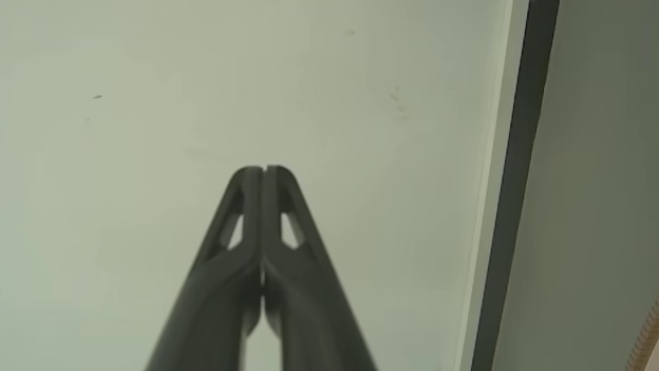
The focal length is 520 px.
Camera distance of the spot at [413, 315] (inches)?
I'd say 33.4 in.
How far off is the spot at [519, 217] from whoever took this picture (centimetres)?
The spot at [519, 217] sits about 80.0 cm away.
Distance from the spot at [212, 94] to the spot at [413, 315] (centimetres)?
48.4 cm or so.
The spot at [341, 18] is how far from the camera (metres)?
Approximately 0.613 m.
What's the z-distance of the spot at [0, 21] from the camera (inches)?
Roughly 20.8 in.
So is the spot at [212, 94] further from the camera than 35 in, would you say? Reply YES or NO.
NO
